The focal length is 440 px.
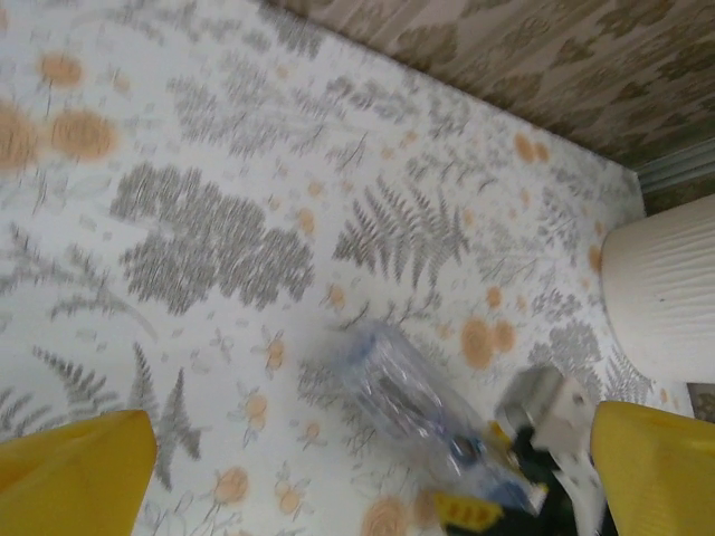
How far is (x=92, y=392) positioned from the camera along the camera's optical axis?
215 mm

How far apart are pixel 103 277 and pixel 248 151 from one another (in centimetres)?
12.5

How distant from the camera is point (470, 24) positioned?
38.9cm

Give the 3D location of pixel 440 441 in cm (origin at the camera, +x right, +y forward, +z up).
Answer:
(5.2, 28.3, -11.3)

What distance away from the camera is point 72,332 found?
8.50 inches

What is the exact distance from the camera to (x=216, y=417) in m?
0.248

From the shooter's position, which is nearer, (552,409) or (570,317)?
(552,409)

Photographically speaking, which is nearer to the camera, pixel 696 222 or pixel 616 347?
pixel 696 222

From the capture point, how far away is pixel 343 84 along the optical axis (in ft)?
1.210

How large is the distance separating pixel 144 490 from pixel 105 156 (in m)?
0.212

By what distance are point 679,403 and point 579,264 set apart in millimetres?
293

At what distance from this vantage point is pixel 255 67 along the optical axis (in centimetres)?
31.9

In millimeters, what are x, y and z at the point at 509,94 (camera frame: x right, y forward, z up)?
(173, 503, 203)

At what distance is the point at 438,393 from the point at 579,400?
84 mm

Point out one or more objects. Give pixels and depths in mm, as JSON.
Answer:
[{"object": "large cream-white ribbed bin", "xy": [665, 290], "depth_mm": 498}]

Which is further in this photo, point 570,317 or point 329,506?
point 570,317

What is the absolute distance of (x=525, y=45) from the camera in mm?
424

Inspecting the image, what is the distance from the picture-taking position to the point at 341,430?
29.3 cm
